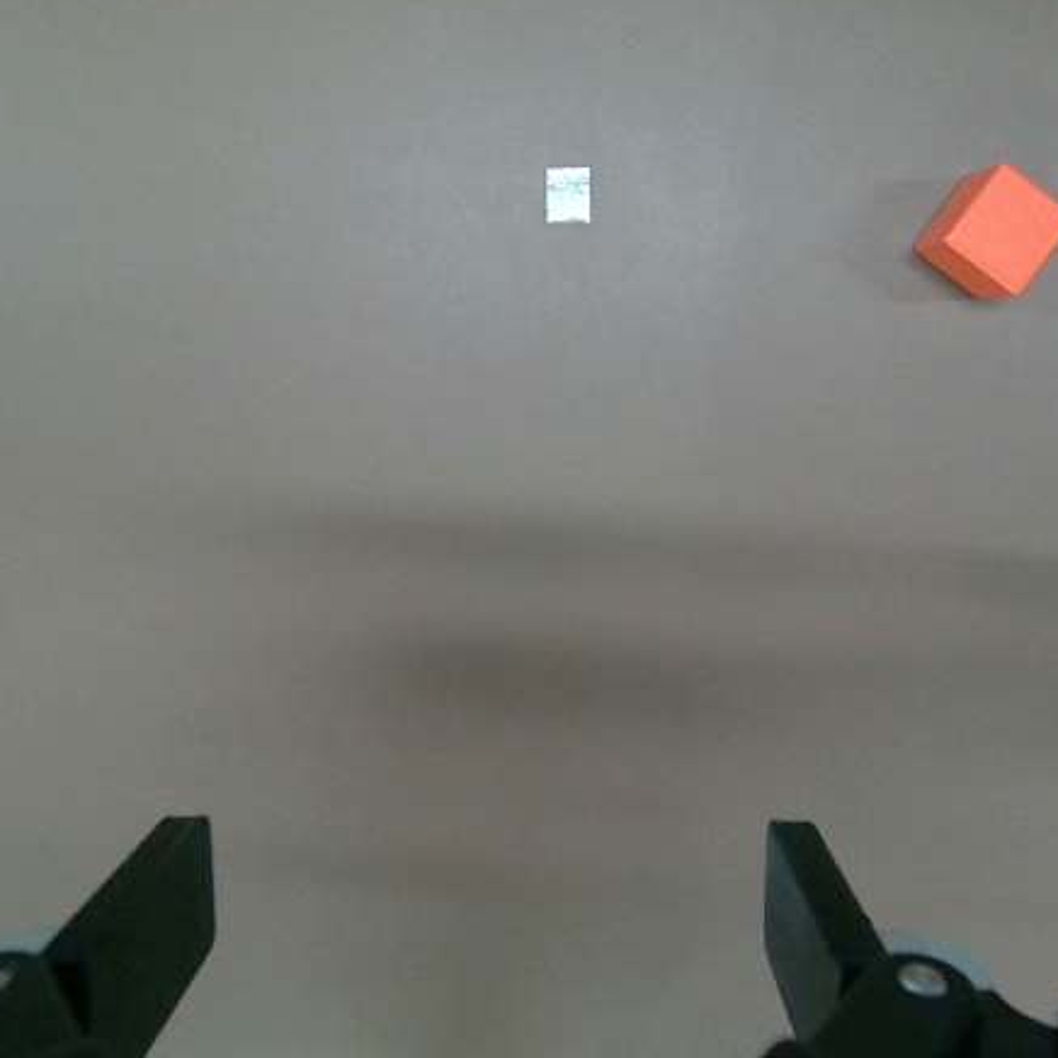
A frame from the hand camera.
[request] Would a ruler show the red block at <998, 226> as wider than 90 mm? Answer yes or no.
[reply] no
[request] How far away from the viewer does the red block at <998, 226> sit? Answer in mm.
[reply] About 480 mm from the camera.
